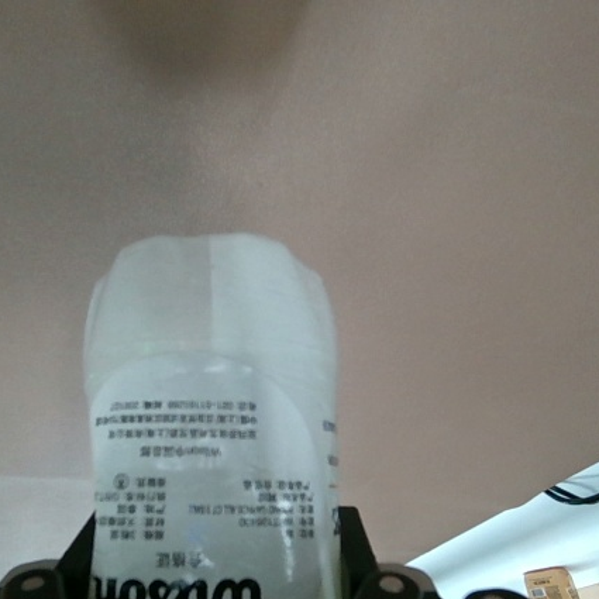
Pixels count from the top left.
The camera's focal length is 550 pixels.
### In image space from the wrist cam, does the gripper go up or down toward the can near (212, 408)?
It's up.

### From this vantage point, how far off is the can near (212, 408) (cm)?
The camera is 12.1 cm from the can near (212, 408).

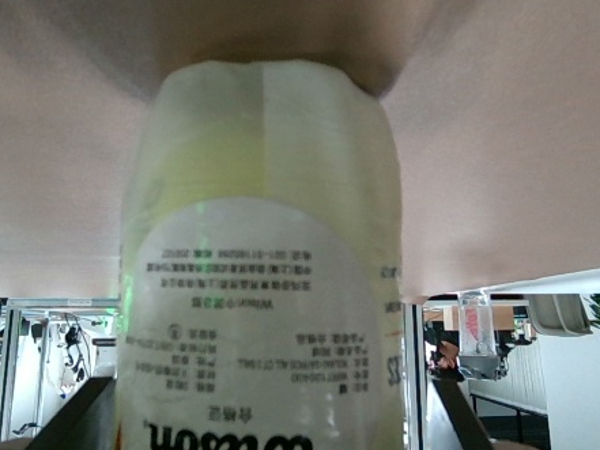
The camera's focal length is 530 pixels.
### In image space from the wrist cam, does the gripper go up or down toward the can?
It's up.

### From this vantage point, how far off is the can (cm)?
The camera is 10.6 cm from the can.

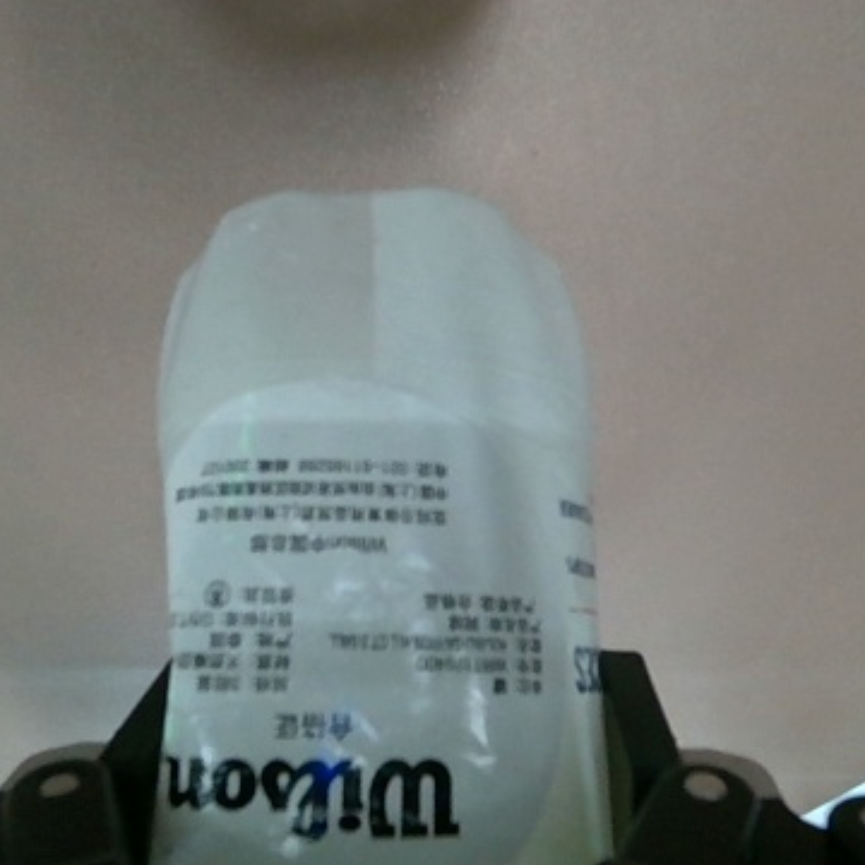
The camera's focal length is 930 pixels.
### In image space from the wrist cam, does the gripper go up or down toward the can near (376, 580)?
It's up.

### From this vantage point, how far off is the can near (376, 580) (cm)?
The camera is 12.3 cm from the can near (376, 580).

